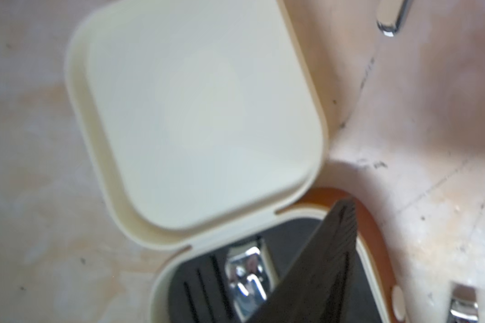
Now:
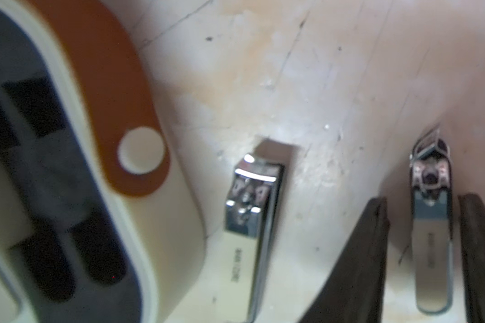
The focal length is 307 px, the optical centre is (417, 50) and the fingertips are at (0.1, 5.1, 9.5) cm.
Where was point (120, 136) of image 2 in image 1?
[391, 298]
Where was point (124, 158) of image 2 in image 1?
[396, 312]
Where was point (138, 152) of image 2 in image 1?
[399, 305]
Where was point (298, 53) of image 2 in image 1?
[480, 226]
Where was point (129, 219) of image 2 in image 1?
out of view
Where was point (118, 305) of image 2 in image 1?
out of view
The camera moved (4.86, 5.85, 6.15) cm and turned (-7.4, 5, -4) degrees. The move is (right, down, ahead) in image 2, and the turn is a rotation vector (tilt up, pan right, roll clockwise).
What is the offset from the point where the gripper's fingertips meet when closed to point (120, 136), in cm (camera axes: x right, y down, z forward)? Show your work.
In image 1: (391, 298)
Lens distortion: small
Corrected for the turn = (391, 298) rotated by (7.4, -5, 4) degrees = (353, 238)
Shift in x = 353 - 120 = 233 px
Pixels from centre = 353 - 417 = -64 px
Depth = (focal length * move right - pixels from centre * move ahead) / shift = (307 * 4.86 - (-64) * 6.15) / 233 = (1492.02 - (-393.6)) / 233 = 1885.62 / 233 = 8.1 cm
Right of the camera ≈ -7.8 cm
Down from the camera ≈ 2.1 cm
From the fingertips = (right, down, depth) - fingertips = (-7.8, 2.1, 8.1) - (0.1, 5.1, 9.5) = (-7.9, -3.0, -1.4) cm
Between the fingers? no
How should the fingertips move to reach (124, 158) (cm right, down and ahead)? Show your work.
In image 1: (396, 312)
Lens distortion: small
Corrected for the turn = (396, 312) rotated by (7.4, -5, 4) degrees = (357, 250)
Shift in x = 357 - 124 = 233 px
Pixels from centre = 357 - 417 = -60 px
Depth = (focal length * move right - pixels from centre * move ahead) / shift = (307 * 4.86 - (-60) * 6.15) / 233 = (1492.02 - (-369)) / 233 = 1861.02 / 233 = 8.0 cm
Right of the camera ≈ -7.6 cm
Down from the camera ≈ 2.6 cm
From the fingertips = (right, down, depth) - fingertips = (-7.6, 2.6, 8.0) - (0.1, 5.1, 9.5) = (-7.7, -2.5, -1.5) cm
Between the fingers? no
